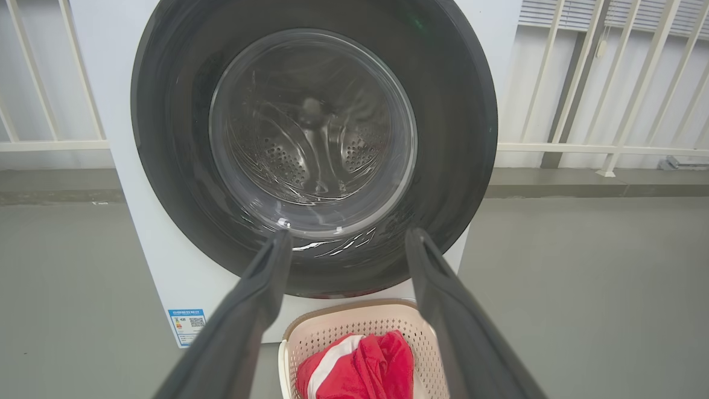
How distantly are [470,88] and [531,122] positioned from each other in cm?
137.4

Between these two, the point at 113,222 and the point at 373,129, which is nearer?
the point at 373,129

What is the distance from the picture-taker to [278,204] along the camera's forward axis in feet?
1.726

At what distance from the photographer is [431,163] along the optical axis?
1.454ft

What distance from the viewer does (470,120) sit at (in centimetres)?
39.5

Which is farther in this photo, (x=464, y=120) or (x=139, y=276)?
(x=139, y=276)

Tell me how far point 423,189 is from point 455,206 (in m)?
0.054

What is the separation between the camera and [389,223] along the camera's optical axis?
491 millimetres

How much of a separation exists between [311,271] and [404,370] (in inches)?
9.96

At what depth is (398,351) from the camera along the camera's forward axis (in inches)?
22.53

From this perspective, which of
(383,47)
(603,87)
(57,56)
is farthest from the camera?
(603,87)

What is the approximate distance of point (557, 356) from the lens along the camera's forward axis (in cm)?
65.1

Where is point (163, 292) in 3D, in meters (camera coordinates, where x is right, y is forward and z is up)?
(-0.358, 0.542, -0.175)

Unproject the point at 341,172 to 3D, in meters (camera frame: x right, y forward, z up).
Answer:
(-0.023, 0.520, 0.046)

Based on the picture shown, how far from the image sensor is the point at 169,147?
393 millimetres

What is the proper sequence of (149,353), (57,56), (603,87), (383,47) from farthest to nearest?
(603,87)
(57,56)
(149,353)
(383,47)

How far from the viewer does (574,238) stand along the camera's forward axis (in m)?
1.103

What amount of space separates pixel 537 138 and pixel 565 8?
603mm

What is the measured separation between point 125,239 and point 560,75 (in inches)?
78.01

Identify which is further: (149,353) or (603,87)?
(603,87)

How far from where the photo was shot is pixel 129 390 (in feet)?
1.784

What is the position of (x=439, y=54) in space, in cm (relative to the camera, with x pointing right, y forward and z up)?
(10.9, 37.0, 18.5)

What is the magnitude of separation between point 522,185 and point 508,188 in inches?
3.01
